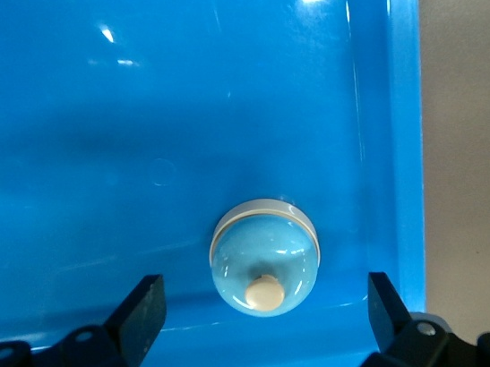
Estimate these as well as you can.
**Which way and how far, on each of its three axes, should the hand travel to reach the pale blue bell in centimetres?**
left: 0.1, up: 0.6, forward: 1.1

